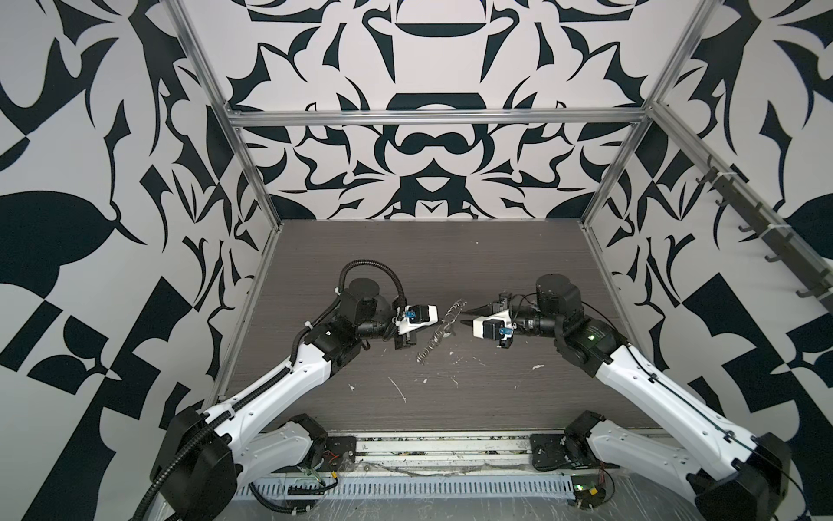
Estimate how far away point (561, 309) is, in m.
0.55
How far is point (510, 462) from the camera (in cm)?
74.7
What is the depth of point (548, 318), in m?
0.59
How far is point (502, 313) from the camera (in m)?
0.60
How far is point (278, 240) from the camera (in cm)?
121.7
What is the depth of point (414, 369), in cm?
89.0
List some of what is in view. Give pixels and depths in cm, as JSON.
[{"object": "white slotted cable duct", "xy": [410, 487], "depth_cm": 71.7}]
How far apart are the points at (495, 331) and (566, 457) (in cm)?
43.1
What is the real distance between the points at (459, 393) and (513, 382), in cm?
14.4
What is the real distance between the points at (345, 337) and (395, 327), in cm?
9.2
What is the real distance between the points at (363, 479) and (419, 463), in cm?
12.6
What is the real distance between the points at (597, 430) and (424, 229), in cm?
80.2
